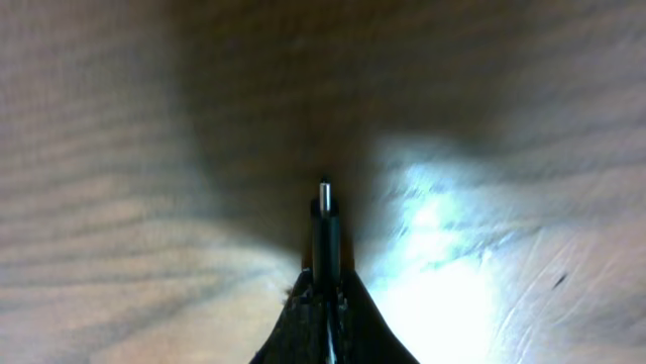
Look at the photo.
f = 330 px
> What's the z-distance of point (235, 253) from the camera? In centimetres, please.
about 9.1 cm
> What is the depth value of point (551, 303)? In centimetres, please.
about 9.1 cm
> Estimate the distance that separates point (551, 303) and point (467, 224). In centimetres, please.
about 3.9 cm
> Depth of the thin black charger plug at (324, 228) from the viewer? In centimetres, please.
about 8.1 cm
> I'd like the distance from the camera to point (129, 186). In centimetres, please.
about 8.3 cm
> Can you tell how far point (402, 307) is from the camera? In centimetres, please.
about 9.7 cm
